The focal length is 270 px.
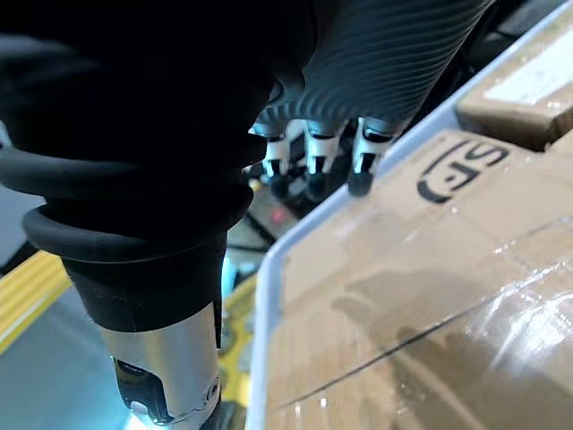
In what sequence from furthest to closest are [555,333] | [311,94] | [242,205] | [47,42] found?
[555,333]
[311,94]
[242,205]
[47,42]

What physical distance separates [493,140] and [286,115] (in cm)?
28.9

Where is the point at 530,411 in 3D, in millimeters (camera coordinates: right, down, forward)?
(107, 79, 113)

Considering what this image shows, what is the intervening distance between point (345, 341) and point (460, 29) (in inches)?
7.80

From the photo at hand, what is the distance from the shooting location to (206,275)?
0.215 feet

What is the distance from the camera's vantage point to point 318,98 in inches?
3.64

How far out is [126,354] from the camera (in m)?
0.067

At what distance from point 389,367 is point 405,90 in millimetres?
159

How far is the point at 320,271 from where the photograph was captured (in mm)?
314

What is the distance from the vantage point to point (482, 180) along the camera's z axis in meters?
0.243

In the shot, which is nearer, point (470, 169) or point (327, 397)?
point (327, 397)

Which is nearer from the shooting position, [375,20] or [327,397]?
[375,20]

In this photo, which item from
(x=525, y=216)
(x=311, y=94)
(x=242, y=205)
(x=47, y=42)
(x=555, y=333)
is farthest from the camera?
(x=525, y=216)

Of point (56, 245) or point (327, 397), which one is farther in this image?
point (327, 397)

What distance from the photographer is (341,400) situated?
17.9cm

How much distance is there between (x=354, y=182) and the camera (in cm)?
14.9

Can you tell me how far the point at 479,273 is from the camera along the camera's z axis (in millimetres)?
174

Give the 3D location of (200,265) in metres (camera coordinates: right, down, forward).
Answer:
(-0.018, 0.009, 0.063)

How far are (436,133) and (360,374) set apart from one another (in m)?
0.333

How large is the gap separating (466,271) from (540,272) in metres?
0.039

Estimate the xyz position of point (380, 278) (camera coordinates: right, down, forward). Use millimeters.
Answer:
(87, 44, 233)

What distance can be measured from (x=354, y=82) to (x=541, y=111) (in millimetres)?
268

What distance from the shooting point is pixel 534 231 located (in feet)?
0.551
